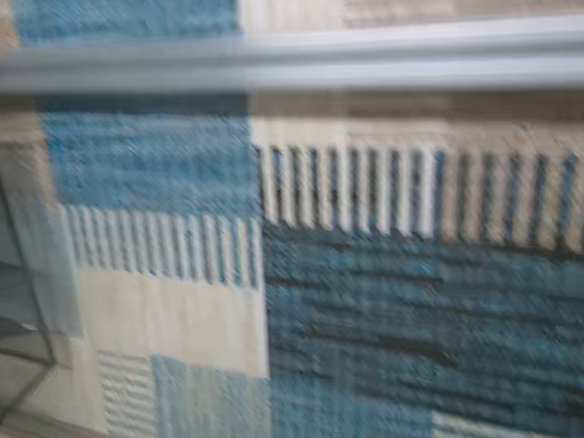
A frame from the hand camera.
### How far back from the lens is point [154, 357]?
556 millimeters from the camera.

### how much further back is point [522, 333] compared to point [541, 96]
That's about 60 millimeters.

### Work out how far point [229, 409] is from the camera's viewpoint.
Maybe 543 millimeters.

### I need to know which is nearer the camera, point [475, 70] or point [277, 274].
Should be point [475, 70].

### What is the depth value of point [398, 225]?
Around 429 millimeters.

